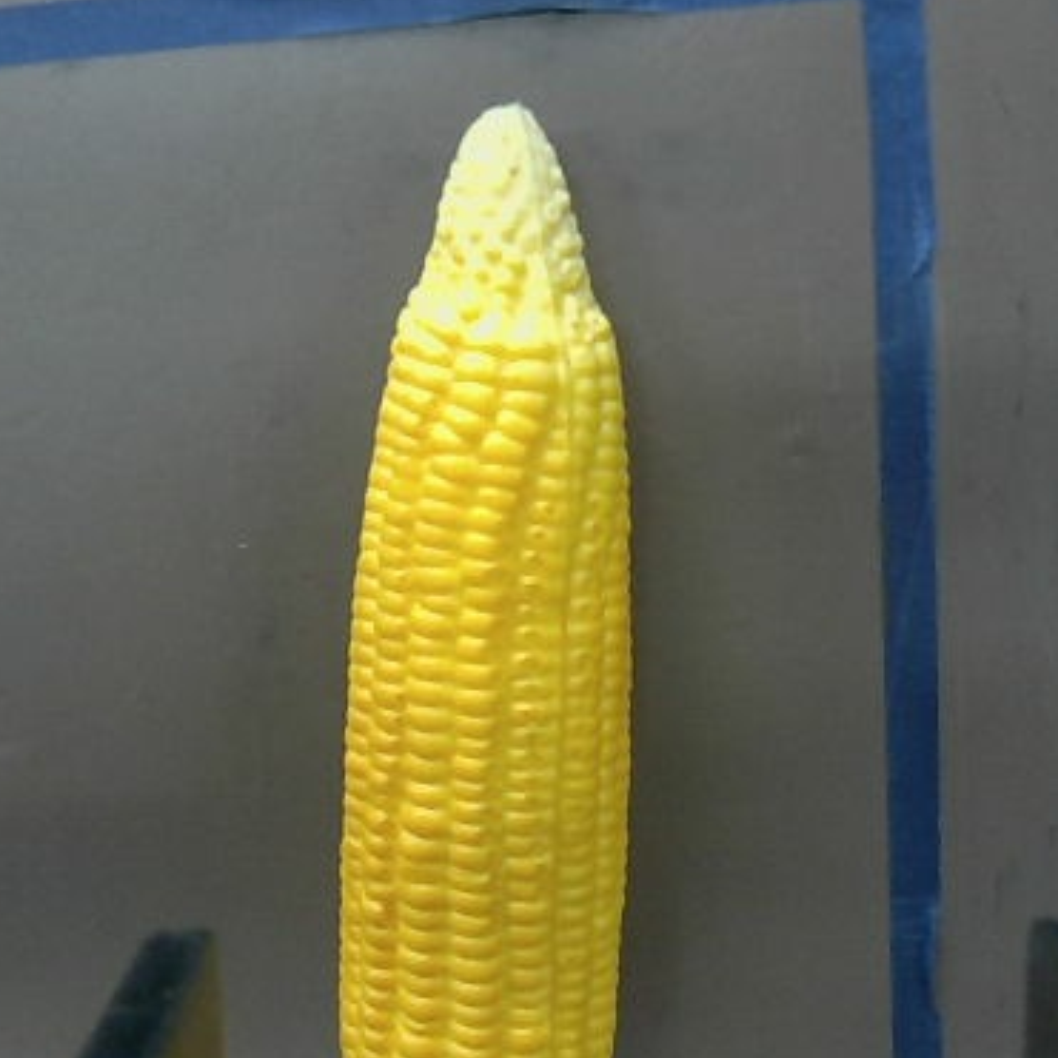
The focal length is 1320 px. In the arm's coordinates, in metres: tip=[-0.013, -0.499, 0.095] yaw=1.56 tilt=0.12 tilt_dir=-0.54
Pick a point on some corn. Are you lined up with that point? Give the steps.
Corn: at (486, 737)
Where the gripper would land: (606, 761)
Gap right in the picture ≈ -0.019 m
Gap up in the picture ≈ 0.008 m
Picture right, in the arm's axes = (cos(yaw), sin(yaw)) = (cos(1.56), sin(1.56)) = (0.011, 1.000)
Picture up, in the arm's axes = (-sin(yaw), cos(yaw)) = (-1.000, 0.011)
Move = gap right × picture right + gap up × picture up = -0.019 × (0.011, 1.000) + 0.008 × (-1.000, 0.011) = (-0.008, -0.019) m
New position = tip + move = (-0.013, -0.499) + (-0.008, -0.019) = (-0.021, -0.518) m
Length of the move = √((-0.008)² + (-0.019)²) = 0.021 m
Lined up (within 0.02 m)? 0.021 ≥ 0.02, so no
